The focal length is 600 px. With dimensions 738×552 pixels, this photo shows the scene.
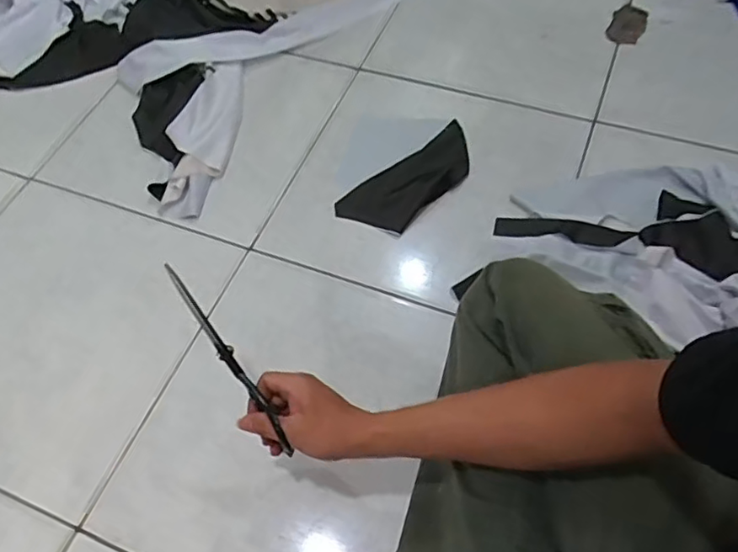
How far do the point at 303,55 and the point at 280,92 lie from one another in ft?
0.281

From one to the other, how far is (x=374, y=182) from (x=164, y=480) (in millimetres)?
488

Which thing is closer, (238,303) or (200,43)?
(238,303)

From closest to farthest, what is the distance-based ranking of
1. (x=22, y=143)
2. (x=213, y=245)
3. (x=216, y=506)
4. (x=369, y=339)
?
(x=216, y=506) < (x=369, y=339) < (x=213, y=245) < (x=22, y=143)

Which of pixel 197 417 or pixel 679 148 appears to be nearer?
pixel 197 417

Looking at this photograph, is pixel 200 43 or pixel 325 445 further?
pixel 200 43

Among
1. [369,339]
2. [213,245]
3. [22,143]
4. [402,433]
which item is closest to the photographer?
[402,433]

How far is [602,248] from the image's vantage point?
2.544ft

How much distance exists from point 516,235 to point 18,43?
97.4cm

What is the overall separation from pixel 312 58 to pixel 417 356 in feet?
1.963

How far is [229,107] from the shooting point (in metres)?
0.979

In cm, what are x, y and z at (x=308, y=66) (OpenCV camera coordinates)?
(-10.5, -36.4, 104.5)

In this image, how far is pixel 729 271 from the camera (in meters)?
0.727

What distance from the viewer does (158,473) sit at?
680 millimetres

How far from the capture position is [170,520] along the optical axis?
656 mm

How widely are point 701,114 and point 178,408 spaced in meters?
0.836

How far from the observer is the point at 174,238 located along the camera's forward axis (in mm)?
851

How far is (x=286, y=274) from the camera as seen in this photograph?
32.14 inches

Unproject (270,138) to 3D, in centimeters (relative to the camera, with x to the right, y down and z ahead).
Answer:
(-16.0, -22.2, 96.9)

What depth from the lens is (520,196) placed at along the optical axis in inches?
33.55

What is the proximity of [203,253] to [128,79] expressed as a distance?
398 mm

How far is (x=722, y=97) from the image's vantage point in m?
0.910

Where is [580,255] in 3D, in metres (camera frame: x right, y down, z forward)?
(0.272, -0.027, 0.772)
